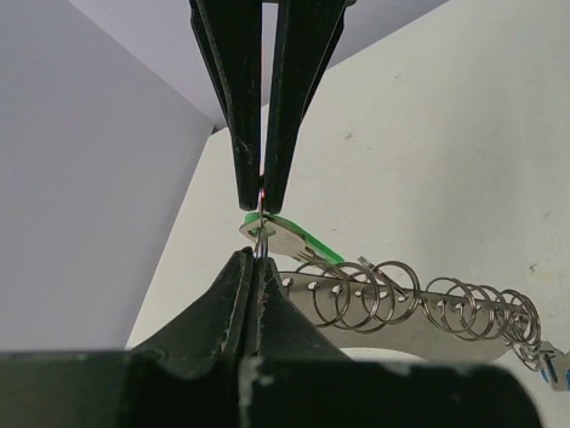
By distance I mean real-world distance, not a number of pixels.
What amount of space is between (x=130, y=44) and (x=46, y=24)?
0.488 feet

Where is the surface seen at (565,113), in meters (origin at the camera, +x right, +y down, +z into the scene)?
(0.243, -0.087, 0.416)

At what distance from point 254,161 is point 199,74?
2.679 feet

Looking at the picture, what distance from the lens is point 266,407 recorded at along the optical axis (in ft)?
0.104

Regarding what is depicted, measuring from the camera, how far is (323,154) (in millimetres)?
641

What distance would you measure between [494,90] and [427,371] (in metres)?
0.518

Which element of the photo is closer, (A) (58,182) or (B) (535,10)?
(B) (535,10)

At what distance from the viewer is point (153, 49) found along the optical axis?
874 millimetres

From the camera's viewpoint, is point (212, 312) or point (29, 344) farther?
point (29, 344)

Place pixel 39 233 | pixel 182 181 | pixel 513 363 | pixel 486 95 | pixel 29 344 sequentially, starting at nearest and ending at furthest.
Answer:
1. pixel 513 363
2. pixel 486 95
3. pixel 29 344
4. pixel 39 233
5. pixel 182 181

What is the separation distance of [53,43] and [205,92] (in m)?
0.285

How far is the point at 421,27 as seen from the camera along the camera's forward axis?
0.646m

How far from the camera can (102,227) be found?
0.762 meters

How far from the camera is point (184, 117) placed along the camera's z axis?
951 mm

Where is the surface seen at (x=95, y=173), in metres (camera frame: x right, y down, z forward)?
(-0.313, -0.066, 0.775)

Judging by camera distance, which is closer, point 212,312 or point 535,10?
point 212,312

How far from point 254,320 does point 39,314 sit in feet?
2.209

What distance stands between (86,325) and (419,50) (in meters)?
0.612

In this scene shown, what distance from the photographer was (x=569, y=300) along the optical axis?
332 mm

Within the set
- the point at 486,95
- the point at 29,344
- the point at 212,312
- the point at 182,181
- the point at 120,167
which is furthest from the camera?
the point at 182,181

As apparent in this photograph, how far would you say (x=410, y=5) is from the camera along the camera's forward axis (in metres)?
0.702

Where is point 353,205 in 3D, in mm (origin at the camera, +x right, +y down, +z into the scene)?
(77, -10, 544)

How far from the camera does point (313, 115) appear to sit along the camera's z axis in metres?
0.717
